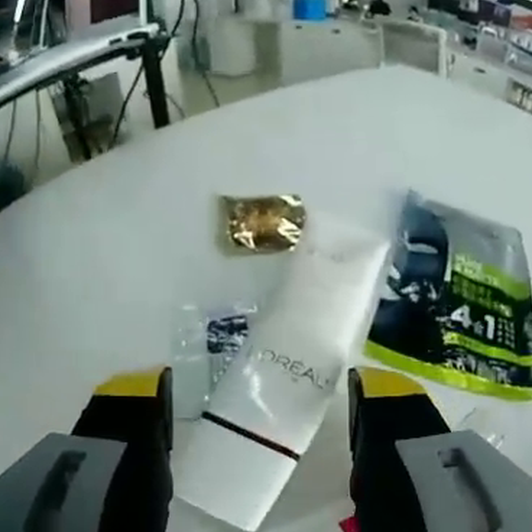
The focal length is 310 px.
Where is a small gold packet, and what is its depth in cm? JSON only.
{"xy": [262, 221], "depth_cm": 22.0}
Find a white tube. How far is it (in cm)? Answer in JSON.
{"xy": [288, 386], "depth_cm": 10.7}
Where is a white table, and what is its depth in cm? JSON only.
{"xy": [93, 263], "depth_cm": 19.7}
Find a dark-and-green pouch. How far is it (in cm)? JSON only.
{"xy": [461, 299], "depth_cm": 15.9}
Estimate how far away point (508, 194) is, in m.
0.25
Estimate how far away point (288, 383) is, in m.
0.11
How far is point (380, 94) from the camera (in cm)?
47.7
